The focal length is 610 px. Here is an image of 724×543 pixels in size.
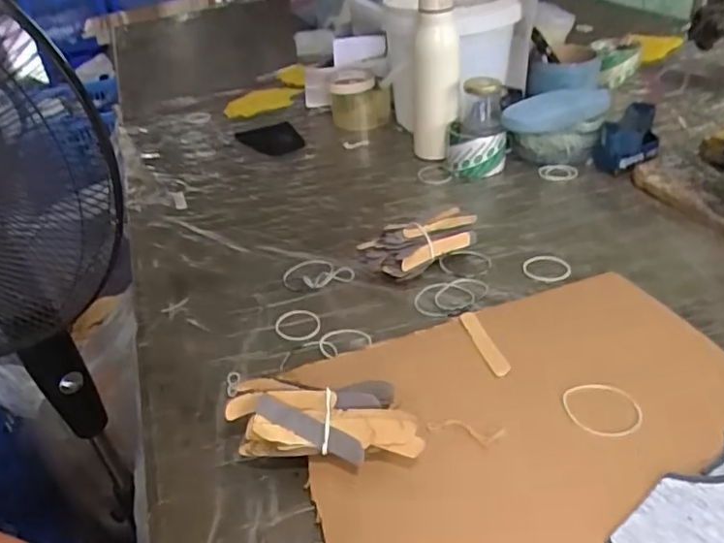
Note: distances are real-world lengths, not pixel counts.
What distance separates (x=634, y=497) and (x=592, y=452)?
0.139ft

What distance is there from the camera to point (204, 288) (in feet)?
2.24

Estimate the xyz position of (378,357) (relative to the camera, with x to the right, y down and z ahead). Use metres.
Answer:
(0.014, 0.078, 0.553)

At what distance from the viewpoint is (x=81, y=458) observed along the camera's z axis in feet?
3.24

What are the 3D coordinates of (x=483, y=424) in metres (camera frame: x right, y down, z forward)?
(0.094, 0.119, 0.482)

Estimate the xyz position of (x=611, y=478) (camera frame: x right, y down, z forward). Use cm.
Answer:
(17.4, 14.5, 43.7)

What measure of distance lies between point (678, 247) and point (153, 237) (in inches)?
24.30

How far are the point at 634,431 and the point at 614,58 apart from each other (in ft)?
2.61

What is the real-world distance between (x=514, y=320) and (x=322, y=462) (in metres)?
0.24

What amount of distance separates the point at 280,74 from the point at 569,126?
690 millimetres

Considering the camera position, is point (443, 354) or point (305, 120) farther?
point (305, 120)

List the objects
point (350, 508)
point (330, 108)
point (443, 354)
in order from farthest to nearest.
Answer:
point (330, 108)
point (443, 354)
point (350, 508)

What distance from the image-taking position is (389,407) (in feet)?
1.49

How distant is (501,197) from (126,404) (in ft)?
1.99

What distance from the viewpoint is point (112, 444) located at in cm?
89.2

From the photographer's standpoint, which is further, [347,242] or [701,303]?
[347,242]

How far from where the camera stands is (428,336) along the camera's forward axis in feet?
1.90

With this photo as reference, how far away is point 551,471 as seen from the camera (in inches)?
17.46

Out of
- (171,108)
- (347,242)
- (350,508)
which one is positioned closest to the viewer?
(350,508)

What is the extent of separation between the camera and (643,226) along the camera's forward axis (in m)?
0.72

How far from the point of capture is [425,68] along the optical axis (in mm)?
931

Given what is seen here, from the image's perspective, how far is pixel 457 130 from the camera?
0.87 m
